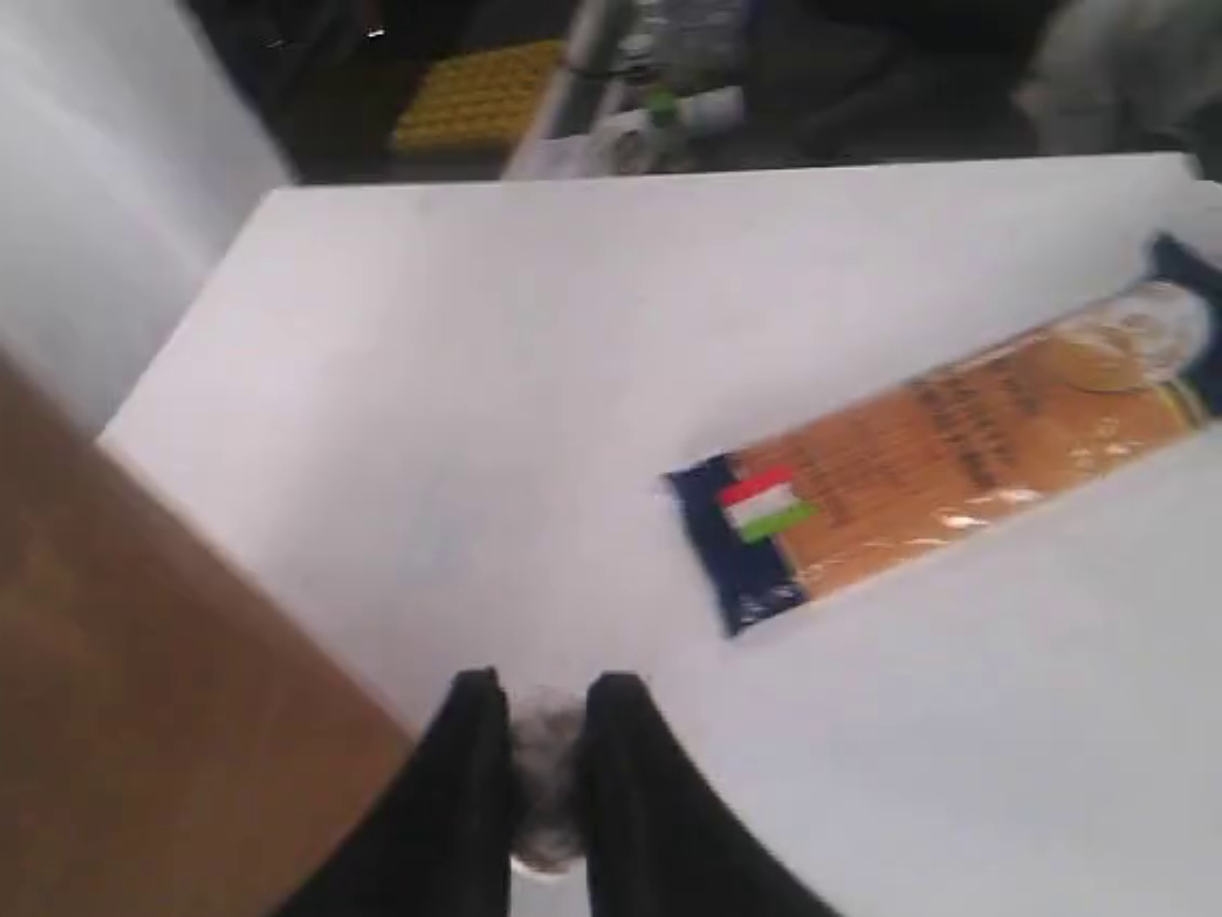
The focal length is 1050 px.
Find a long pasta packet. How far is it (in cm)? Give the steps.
Location: (795, 516)
Edges: (935, 371), (1006, 516)
Apparent size = √((1006 − 935)² + (516 − 371)²) = 161 px
Physical size ≈ 7.5 cm
Distance = focal length × physical size / apparent size = 1050 × 7.5 / 161 = 48.9 cm
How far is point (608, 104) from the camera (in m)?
1.966
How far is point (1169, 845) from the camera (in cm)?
38.0
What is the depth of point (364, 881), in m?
0.076
